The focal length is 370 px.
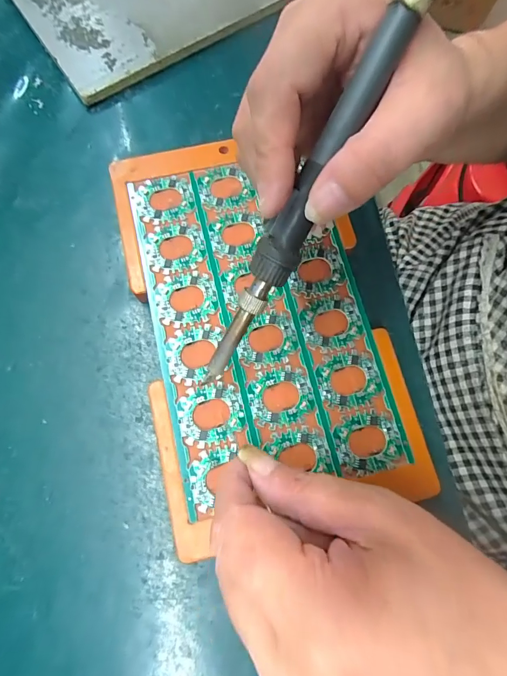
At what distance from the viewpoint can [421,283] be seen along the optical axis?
1.074ft

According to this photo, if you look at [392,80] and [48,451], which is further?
[48,451]

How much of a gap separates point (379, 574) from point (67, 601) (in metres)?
0.172

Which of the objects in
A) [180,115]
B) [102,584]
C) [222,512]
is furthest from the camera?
[180,115]

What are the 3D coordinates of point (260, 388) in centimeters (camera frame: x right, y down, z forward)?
(0.4, 2.8, 20.5)

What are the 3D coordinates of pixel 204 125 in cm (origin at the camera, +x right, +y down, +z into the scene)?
(-3.6, -15.4, 26.9)

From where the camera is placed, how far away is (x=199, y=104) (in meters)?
0.274

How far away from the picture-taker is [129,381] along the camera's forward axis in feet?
0.724

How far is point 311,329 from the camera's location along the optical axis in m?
0.214

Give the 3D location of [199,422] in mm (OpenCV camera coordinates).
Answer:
(-29, 46, 201)

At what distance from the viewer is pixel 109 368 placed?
22.2 cm

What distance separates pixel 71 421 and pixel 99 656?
118 millimetres

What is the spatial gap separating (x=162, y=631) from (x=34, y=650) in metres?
0.064

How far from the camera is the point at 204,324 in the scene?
0.701ft

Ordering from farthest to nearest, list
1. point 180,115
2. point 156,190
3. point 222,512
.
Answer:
point 180,115
point 156,190
point 222,512

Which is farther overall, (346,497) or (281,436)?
(281,436)

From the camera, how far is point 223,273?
22.1cm

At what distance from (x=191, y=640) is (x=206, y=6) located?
41.9cm

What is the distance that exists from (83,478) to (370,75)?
23.2 centimetres

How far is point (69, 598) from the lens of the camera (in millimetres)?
192

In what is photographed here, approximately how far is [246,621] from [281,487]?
0.045 metres

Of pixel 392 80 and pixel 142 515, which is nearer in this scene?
pixel 392 80

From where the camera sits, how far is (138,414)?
216 mm
